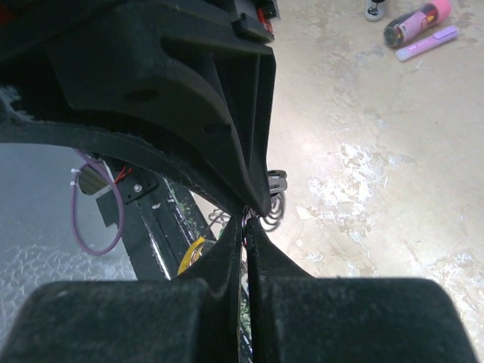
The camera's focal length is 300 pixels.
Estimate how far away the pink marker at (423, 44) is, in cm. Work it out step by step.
Physical size ~ 12.1 cm
Edge pixels: (397, 57), (457, 29)
Size in the image = sqrt((457 - 397)**2 + (57 - 29)**2) = 66 px
Distance = focal length * physical size / size in the image = 300 * 12.1 / 66 = 55.0 cm
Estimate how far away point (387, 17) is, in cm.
61.7
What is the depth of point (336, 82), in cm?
57.1
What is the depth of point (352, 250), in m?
0.44
